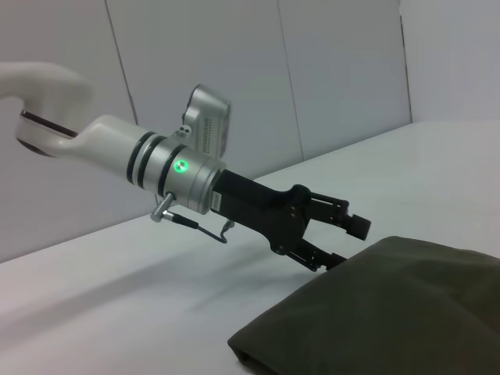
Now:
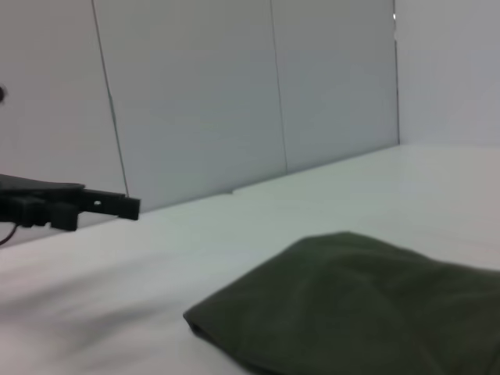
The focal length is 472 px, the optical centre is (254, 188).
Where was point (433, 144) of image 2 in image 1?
[445, 120]
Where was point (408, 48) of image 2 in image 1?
[415, 27]
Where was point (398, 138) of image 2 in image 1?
[410, 116]
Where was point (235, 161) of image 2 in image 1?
[253, 151]
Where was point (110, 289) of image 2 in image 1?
[151, 278]
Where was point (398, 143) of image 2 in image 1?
[411, 121]
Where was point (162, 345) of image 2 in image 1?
[206, 323]
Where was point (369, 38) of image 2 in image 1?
[374, 21]
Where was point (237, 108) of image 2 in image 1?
[251, 100]
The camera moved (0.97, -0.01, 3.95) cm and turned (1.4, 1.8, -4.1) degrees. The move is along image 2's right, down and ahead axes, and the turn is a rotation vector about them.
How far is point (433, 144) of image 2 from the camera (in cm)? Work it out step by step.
In image 1: (445, 120)
Lens distortion: small
Without the rotation = (445, 120) rotated by (-1.4, -1.8, 4.1) degrees = (431, 146)
Parallax in x = 431 - 433 = -2 px, too small to triangulate
Depth ≈ 123.2 cm
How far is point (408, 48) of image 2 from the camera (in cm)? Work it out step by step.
In image 1: (415, 27)
Lens distortion: small
Without the rotation = (415, 27) rotated by (-1.4, -1.8, 4.1) degrees = (408, 53)
Parallax in y = 53 - 48 = 5 px, too small to triangulate
Depth ≈ 120.8 cm
